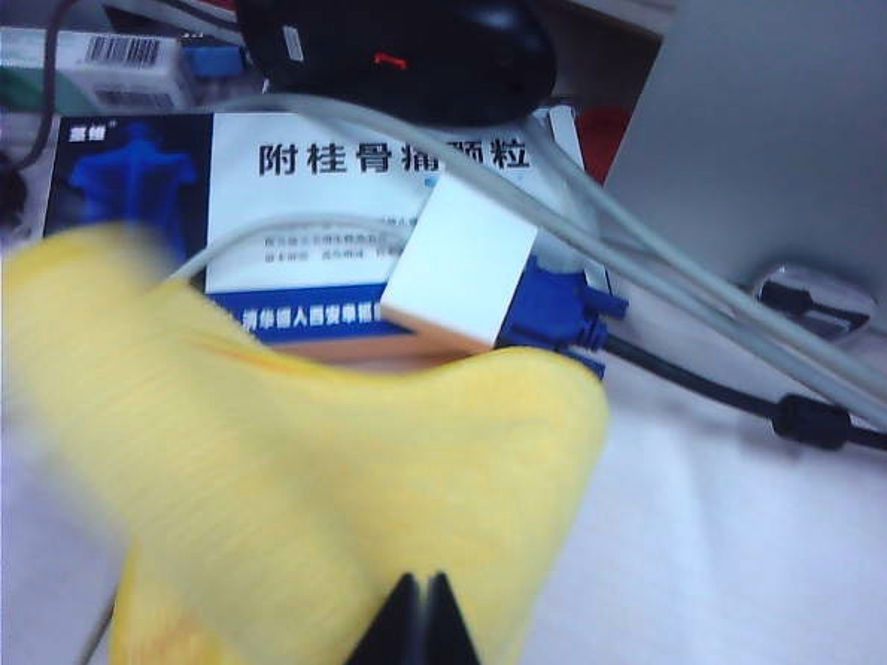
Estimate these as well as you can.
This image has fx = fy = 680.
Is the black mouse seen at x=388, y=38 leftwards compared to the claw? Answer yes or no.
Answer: yes
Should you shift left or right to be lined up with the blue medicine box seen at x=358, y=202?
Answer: left
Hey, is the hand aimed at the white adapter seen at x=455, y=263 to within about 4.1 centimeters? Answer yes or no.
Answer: yes
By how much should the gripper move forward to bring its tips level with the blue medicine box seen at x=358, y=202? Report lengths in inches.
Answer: approximately 6.5 inches
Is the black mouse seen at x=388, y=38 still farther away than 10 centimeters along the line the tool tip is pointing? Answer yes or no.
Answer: yes
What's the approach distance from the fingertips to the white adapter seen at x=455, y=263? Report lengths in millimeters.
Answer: approximately 136 millimeters
